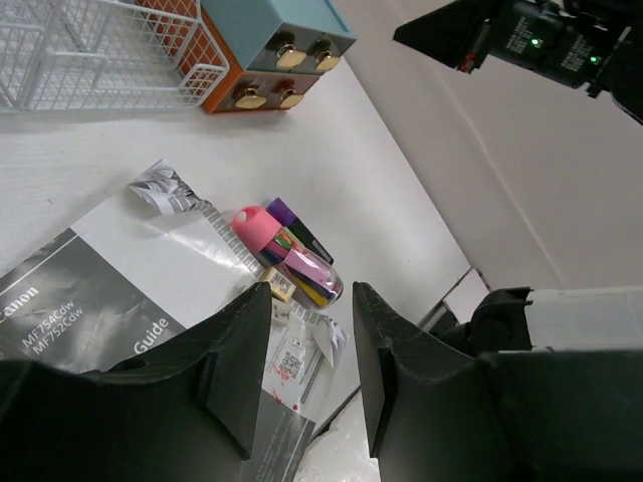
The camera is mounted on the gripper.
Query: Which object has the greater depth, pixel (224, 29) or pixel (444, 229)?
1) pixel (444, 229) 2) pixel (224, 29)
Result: 1
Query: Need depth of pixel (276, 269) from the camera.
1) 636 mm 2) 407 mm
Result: 2
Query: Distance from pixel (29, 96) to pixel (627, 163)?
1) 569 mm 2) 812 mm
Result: 2
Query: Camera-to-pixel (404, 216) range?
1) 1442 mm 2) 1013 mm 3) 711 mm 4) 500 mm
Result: 3
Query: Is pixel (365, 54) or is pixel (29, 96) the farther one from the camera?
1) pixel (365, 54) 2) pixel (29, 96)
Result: 1
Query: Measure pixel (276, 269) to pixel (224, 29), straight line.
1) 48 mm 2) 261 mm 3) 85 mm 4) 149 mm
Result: 2
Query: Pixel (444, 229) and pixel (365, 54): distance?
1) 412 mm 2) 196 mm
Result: 1
